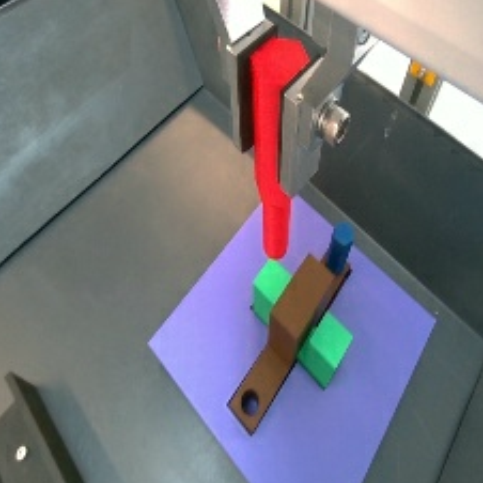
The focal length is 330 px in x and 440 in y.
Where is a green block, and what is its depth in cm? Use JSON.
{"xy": [325, 347], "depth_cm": 30.9}
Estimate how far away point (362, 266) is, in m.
0.405
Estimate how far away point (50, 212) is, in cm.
48.5
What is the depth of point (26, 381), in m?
0.379
